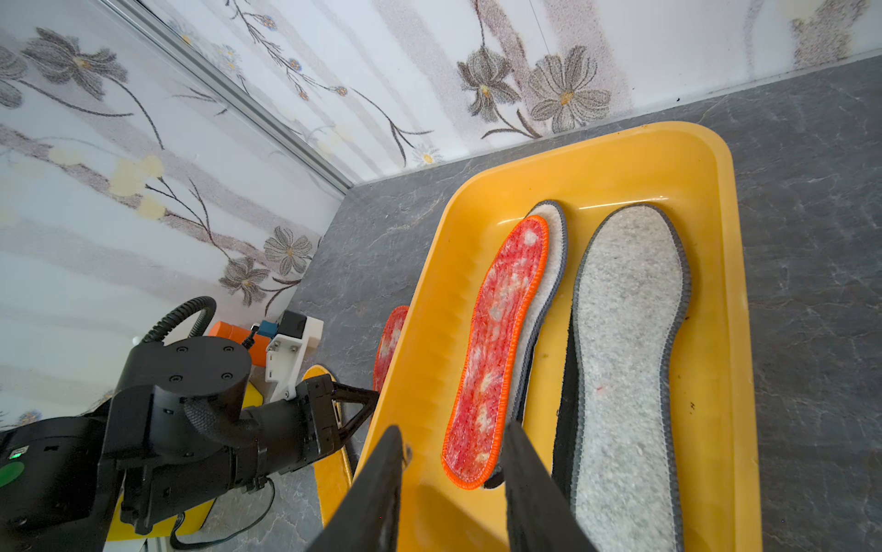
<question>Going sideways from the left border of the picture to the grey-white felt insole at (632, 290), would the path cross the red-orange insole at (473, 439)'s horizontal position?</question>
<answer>Yes.</answer>
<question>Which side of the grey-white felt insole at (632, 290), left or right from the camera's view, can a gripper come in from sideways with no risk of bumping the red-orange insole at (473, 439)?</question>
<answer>Right.</answer>
